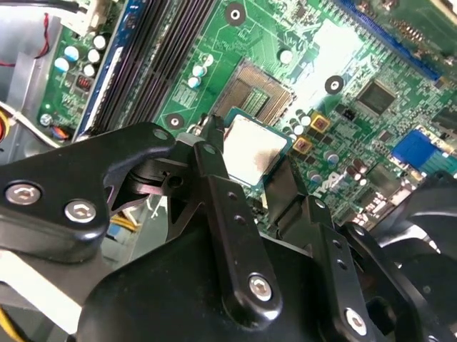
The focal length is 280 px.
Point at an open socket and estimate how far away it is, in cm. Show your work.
Pixel: (260, 89)
Endpoints: (226, 84), (277, 118)
Size in pixels = sqrt((277 - 226)^2 + (118 - 84)^2) = 61 px
True size ≈ 4.0 cm
Distance from the camera = focal length * true size / size in pixels = 280 * 4.0 / 61 = 18.4 cm
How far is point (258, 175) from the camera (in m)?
0.158
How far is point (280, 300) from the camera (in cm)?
6.3
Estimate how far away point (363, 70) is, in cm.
17.5
